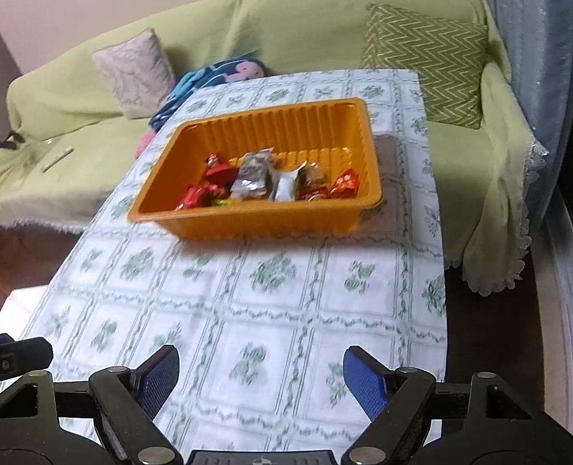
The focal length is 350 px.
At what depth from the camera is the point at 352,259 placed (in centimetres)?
36.1

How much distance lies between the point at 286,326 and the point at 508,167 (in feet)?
2.582

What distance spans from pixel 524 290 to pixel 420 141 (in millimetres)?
904

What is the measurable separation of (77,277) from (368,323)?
37.2cm

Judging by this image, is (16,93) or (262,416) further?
(16,93)

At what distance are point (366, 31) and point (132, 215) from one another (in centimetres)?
112.2

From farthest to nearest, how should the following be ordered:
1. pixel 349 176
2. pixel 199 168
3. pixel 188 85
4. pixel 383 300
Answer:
pixel 188 85, pixel 199 168, pixel 349 176, pixel 383 300

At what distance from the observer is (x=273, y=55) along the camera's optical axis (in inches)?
51.84

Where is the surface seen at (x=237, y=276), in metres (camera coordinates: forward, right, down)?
(0.371, -0.051, 0.045)

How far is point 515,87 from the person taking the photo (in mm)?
952

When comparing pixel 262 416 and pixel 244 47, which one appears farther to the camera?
pixel 244 47

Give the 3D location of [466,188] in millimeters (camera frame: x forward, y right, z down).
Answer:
(909, 502, -131)

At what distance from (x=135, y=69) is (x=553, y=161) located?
1639 millimetres

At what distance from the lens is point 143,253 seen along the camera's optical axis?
427 mm

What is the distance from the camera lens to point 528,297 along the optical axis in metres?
1.033

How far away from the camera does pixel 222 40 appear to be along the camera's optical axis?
4.364 ft

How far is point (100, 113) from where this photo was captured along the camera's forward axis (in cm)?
175.2

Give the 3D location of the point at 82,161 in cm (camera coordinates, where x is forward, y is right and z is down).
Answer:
(150.3, -96.8, -36.3)

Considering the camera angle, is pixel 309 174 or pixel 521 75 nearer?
pixel 309 174

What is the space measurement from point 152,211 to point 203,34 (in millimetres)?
1246

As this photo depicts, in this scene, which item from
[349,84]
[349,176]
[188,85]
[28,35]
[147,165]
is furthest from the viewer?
[28,35]

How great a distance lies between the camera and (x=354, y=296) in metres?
0.329

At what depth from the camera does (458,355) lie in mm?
987
